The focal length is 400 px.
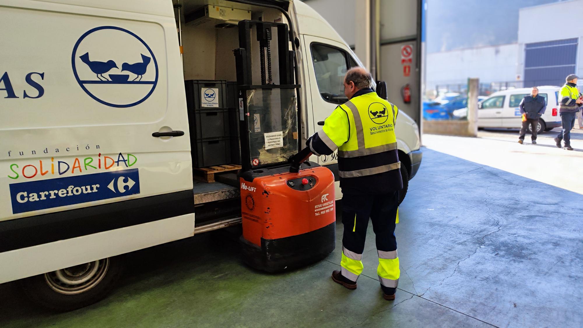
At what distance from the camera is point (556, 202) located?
17.8ft

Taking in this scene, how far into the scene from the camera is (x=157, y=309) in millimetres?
3004

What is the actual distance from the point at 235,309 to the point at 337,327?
0.78m

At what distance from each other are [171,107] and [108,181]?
28.9 inches

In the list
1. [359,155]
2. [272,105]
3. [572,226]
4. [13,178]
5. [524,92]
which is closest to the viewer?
[13,178]

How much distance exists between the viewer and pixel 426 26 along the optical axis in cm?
1066

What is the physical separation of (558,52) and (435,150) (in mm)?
7808

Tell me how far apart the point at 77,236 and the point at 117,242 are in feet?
0.92

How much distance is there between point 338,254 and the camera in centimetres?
397

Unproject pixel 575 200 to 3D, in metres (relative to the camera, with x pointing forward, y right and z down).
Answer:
(5.49, 3.93, 0.50)

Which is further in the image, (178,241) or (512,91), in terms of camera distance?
(512,91)

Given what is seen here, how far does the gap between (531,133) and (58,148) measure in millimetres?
11617

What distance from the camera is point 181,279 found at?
3508mm

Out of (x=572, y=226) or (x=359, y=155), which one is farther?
(x=572, y=226)

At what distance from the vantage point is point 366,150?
118 inches

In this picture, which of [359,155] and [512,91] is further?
[512,91]

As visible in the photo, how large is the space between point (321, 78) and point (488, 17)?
166 feet

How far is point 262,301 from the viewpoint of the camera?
3.08 metres

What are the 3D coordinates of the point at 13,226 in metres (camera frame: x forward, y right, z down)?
(2.48, -1.74, 0.39)

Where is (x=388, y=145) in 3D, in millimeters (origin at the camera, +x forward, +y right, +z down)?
(3051, 744, -143)

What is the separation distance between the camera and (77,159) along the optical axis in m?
2.70

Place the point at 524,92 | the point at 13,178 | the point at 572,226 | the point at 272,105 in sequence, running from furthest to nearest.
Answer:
1. the point at 524,92
2. the point at 572,226
3. the point at 272,105
4. the point at 13,178

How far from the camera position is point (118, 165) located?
2867 mm
